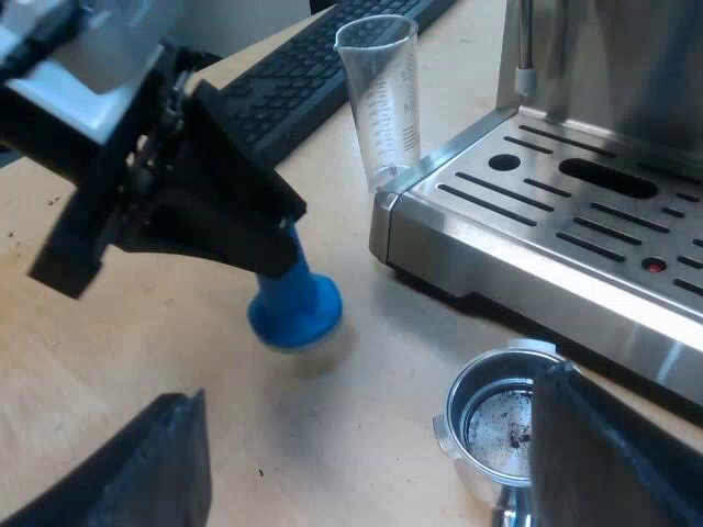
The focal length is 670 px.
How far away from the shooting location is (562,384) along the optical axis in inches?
4.18

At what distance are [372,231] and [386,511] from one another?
17.0cm

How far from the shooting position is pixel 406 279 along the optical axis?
1.385ft

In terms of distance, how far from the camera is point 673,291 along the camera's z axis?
305 millimetres

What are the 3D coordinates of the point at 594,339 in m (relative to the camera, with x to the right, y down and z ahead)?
(0.111, 0.031, 0.322)

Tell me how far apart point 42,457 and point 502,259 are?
26.3 cm

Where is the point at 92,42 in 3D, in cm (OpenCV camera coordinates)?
(-7.5, -6.5, 18.9)

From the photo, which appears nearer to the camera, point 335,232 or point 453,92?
point 335,232

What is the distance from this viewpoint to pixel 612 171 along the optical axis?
0.384 metres

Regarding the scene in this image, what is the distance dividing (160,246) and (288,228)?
62mm

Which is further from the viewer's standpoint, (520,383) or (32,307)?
(32,307)

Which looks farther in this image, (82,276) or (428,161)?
(428,161)

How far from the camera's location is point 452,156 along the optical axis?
41.8cm

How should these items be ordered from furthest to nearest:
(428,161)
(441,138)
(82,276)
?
(441,138)
(428,161)
(82,276)

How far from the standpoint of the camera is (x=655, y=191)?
37.0 centimetres

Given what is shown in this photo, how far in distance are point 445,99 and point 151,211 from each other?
383mm

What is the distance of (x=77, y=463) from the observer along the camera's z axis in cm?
35.1

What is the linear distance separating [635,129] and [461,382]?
218mm

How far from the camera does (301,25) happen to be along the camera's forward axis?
2.546 ft

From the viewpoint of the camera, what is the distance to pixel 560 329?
1.100 feet

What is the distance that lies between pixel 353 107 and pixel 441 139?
11.1cm

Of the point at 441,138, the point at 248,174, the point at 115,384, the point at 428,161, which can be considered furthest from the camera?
the point at 441,138

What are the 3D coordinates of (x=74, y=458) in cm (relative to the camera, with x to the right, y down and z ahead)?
(-15.0, 9.6, 35.4)
